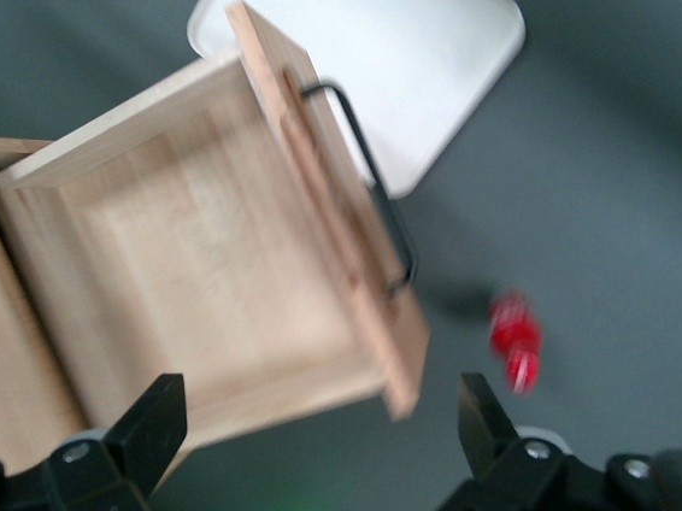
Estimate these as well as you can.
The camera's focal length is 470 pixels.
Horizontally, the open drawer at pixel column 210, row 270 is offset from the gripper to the left.
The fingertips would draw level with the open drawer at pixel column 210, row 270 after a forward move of 240 mm.
